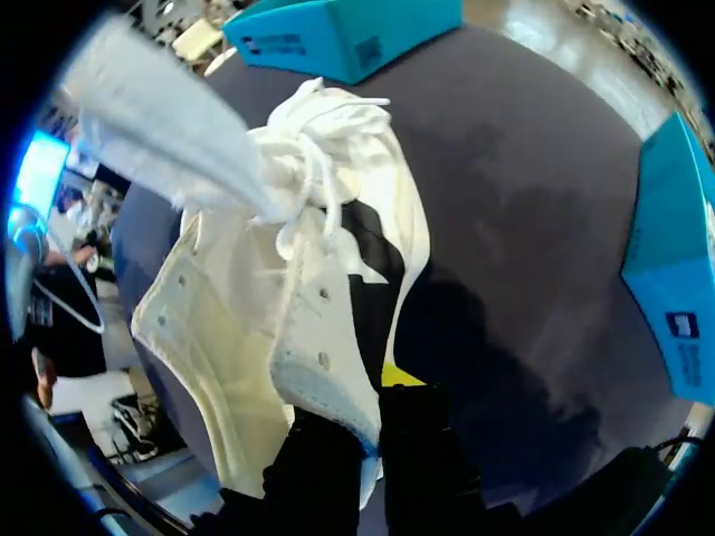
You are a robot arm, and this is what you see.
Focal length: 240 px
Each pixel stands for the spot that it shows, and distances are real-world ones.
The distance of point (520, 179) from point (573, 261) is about 101 mm.
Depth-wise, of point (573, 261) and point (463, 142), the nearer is point (573, 261).
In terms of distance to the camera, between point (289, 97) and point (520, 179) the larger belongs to point (289, 97).
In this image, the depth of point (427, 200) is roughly 209 mm.
